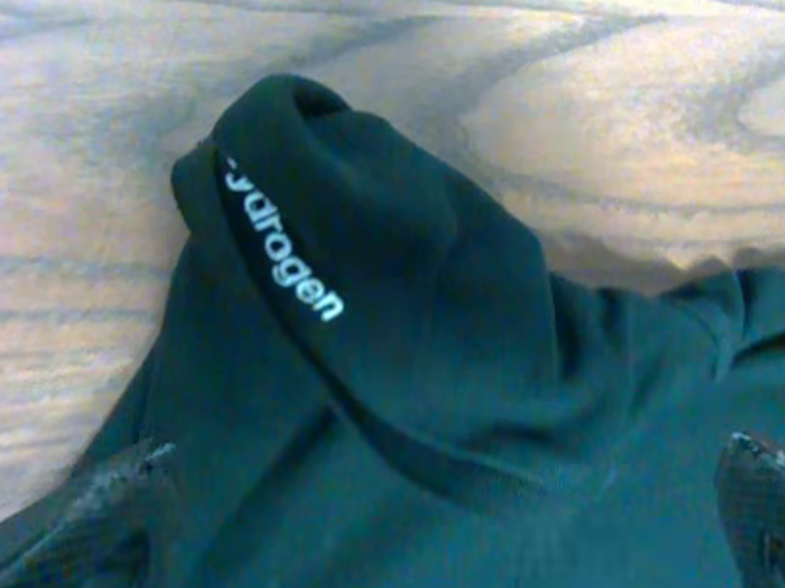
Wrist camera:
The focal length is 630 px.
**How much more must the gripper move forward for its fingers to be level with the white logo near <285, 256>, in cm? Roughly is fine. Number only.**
7

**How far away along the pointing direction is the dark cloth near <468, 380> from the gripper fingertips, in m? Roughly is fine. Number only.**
0.06

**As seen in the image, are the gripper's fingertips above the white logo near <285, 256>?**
no

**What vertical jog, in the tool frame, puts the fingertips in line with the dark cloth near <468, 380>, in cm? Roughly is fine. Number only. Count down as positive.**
3

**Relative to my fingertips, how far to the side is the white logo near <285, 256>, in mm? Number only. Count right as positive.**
-41

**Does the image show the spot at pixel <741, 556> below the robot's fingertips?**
yes

